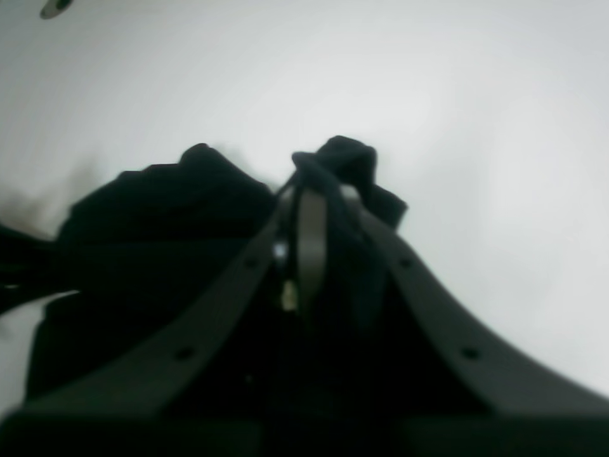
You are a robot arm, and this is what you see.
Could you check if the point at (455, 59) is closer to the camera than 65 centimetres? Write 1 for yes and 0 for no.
1

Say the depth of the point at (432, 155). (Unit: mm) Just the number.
320

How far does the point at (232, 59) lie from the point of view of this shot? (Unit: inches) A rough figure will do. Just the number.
18

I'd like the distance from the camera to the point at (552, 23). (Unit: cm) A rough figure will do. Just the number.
35

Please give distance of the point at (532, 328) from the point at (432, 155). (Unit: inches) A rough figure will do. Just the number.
7

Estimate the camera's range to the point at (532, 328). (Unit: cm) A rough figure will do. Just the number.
24

